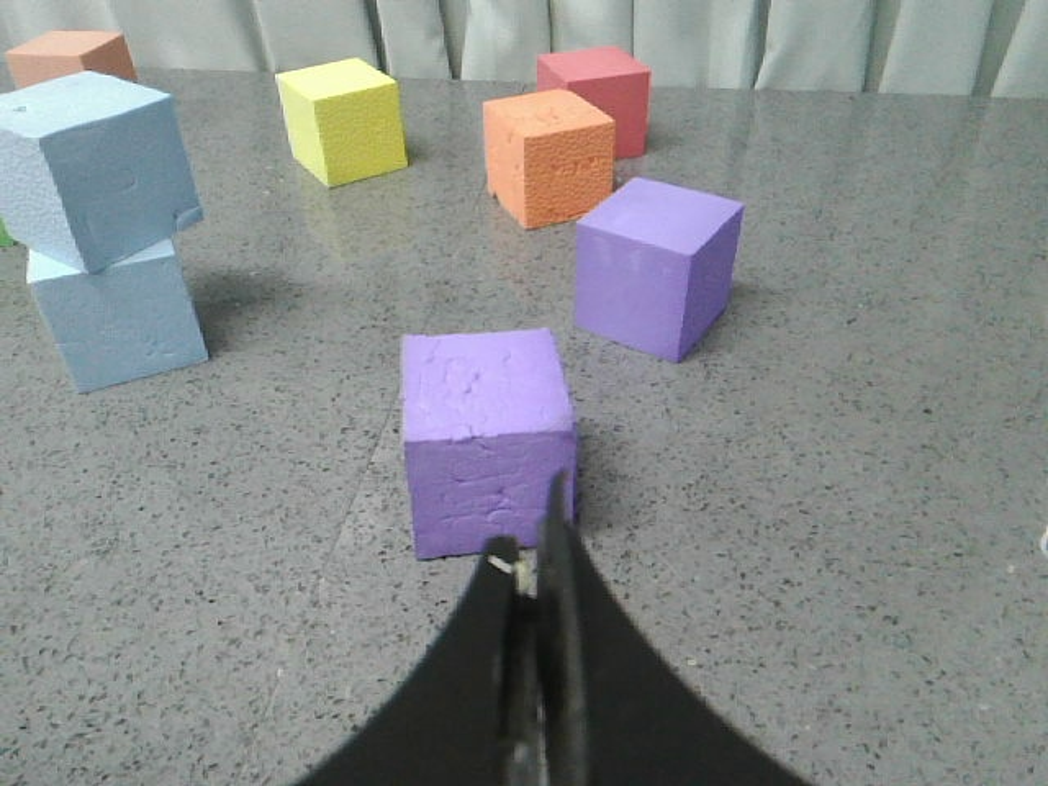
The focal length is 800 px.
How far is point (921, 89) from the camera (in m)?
0.673
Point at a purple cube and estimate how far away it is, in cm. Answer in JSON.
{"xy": [657, 244], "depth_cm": 36.0}
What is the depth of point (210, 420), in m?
0.362
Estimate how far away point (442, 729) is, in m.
0.069
